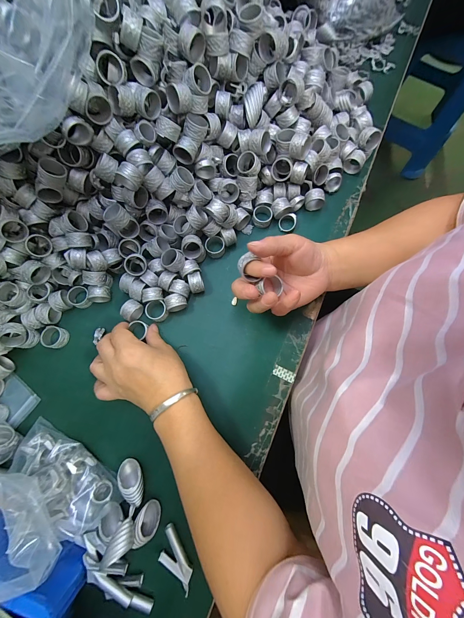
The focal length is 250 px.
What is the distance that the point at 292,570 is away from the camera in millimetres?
177

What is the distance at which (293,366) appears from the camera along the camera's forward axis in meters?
0.322

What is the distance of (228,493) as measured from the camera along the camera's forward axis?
0.741ft

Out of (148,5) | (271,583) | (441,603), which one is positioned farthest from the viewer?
(148,5)

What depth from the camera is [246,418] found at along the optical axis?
0.311 meters

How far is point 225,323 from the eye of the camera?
34.1 cm

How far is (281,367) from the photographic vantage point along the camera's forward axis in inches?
12.71

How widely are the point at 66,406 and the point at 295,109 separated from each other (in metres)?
0.479

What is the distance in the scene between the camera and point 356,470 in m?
0.163

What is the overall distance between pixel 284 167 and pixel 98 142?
0.233 metres

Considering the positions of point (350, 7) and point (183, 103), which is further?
point (350, 7)

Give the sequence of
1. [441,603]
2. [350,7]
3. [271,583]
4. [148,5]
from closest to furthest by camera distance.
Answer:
[441,603] < [271,583] < [148,5] < [350,7]

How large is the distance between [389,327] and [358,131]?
12.73 inches

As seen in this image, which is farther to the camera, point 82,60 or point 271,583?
point 82,60

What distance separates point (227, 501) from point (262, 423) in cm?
10.0

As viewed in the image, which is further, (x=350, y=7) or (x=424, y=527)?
(x=350, y=7)

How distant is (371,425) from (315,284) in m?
0.152

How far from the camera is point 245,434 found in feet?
1.007

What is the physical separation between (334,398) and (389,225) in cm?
21.6

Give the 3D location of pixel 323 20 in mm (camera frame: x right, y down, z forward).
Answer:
(146, -459, 399)

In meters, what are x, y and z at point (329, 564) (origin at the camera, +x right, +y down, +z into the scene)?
(0.065, 0.170, 0.167)

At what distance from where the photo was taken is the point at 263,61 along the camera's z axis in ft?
1.002

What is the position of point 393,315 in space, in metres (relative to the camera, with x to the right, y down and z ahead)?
(0.137, 0.006, 0.213)
